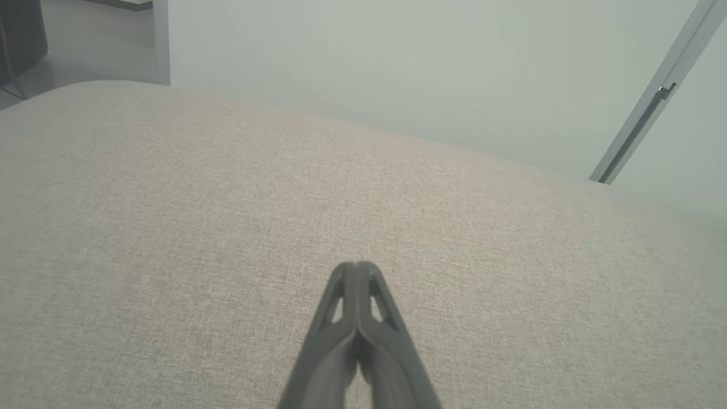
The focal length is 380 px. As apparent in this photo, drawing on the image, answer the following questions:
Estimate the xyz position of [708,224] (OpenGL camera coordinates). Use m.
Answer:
(0.480, -0.027, -0.506)

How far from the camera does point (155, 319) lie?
0.19 metres

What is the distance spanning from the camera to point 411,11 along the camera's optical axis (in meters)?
0.71

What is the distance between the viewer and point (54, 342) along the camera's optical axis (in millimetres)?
172

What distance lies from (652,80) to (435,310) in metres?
0.82

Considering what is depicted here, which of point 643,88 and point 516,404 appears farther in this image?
point 643,88

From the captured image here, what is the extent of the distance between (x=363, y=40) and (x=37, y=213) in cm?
62.7

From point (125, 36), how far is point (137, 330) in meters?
2.31

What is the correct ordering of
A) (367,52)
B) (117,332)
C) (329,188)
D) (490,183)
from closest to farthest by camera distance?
(117,332)
(329,188)
(490,183)
(367,52)

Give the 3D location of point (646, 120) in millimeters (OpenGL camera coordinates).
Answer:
(609, 181, -815)

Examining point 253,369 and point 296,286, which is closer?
point 253,369

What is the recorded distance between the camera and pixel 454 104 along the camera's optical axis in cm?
80.0

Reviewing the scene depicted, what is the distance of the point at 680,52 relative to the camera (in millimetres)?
750

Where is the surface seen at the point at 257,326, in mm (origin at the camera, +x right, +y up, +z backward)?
(-59, -68, -203)

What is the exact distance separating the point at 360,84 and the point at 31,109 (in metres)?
0.55

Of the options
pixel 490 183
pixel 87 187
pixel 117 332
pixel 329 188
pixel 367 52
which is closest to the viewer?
pixel 117 332

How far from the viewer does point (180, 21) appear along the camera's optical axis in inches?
28.29

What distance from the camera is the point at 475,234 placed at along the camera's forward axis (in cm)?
32.0

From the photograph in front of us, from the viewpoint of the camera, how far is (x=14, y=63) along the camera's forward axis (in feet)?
4.06

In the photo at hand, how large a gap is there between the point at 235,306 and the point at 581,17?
2.642 ft

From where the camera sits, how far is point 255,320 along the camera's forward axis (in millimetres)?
206

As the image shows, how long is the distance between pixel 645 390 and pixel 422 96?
25.98 inches

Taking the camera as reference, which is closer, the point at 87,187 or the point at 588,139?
the point at 87,187
